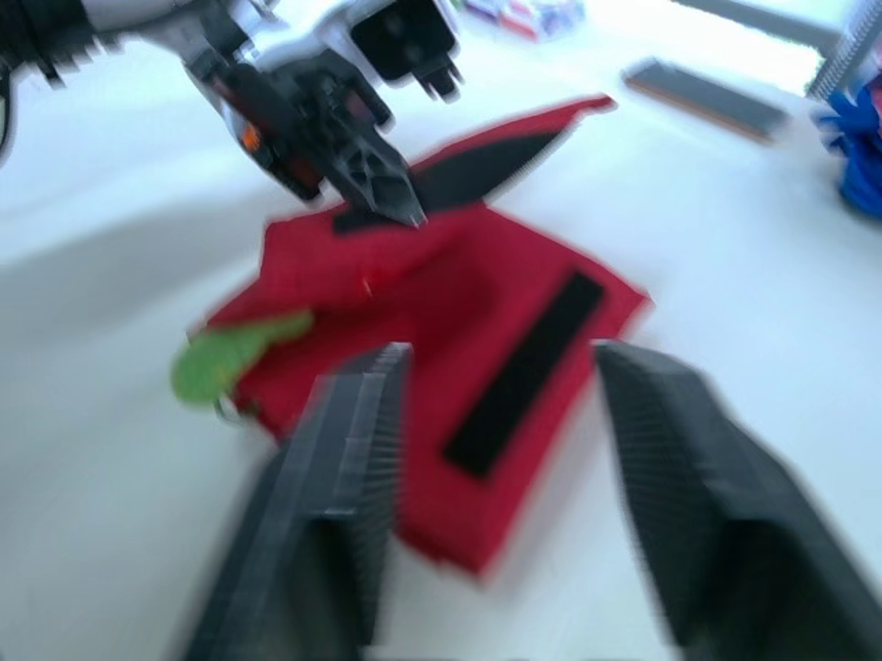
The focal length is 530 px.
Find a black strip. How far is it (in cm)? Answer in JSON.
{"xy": [483, 439], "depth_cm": 21.3}
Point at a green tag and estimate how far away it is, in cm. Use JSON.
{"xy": [207, 371], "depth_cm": 21.4}
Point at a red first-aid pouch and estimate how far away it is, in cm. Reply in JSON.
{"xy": [500, 309], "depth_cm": 25.3}
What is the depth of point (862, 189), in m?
0.396
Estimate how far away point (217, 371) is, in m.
0.214
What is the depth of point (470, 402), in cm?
22.1
